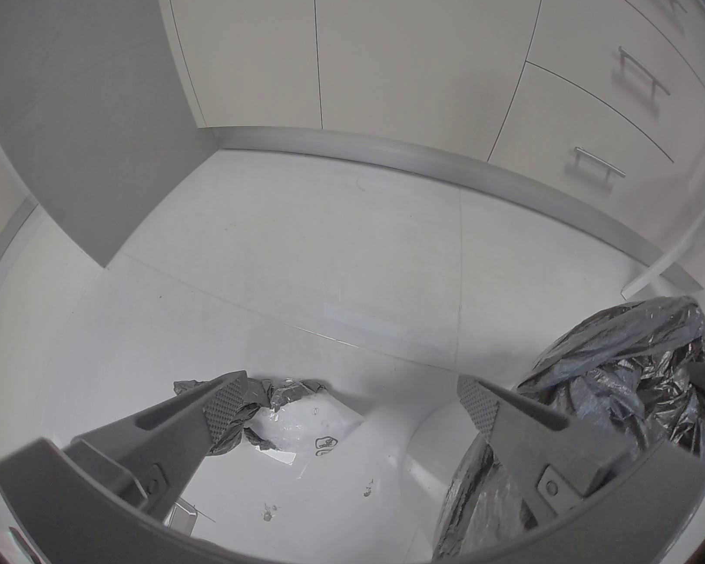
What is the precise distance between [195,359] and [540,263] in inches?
26.99

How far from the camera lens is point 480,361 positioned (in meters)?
0.311

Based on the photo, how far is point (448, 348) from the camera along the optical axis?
0.322 m

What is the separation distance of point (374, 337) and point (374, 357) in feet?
0.100

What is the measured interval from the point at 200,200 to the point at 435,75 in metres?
0.597

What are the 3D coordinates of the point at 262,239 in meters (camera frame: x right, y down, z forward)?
(-0.177, -0.082, 0.417)

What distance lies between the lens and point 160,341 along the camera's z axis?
0.306m

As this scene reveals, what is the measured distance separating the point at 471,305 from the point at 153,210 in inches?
31.23

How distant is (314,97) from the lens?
383mm

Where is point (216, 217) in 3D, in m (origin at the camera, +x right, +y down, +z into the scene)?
(-0.310, -0.144, 0.449)

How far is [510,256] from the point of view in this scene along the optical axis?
414 mm

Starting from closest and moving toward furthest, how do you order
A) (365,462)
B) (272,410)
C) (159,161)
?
1. (272,410)
2. (365,462)
3. (159,161)

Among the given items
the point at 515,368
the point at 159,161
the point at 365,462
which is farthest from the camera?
the point at 159,161

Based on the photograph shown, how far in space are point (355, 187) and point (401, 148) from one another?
154mm

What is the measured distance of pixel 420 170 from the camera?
529mm

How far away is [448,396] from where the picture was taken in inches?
11.29

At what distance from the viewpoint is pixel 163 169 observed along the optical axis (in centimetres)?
45.2

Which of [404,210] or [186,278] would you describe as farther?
[404,210]

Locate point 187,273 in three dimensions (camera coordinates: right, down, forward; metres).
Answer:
(-0.322, -0.013, 0.375)

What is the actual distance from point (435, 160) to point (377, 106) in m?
0.203

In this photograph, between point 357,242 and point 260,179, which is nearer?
point 357,242

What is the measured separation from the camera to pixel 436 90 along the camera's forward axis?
31.4cm
